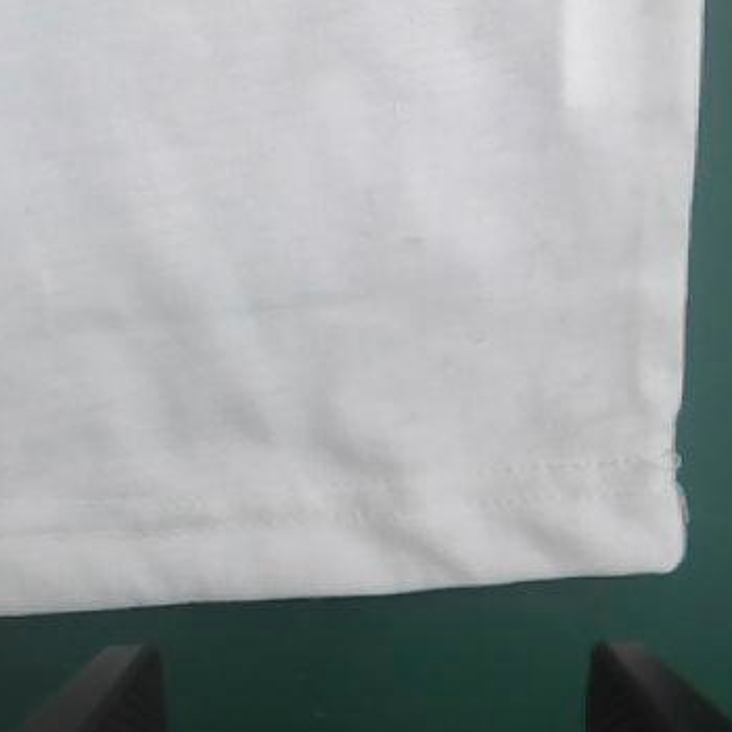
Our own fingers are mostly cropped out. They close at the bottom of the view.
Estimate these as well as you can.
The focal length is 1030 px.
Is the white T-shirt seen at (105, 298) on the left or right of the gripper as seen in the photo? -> Hmm, left.
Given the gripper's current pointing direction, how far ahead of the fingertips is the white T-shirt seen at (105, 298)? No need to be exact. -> Roughly 0.08m ahead of the tips.
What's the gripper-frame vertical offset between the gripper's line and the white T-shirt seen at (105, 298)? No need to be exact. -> Target offset 0.03m up.
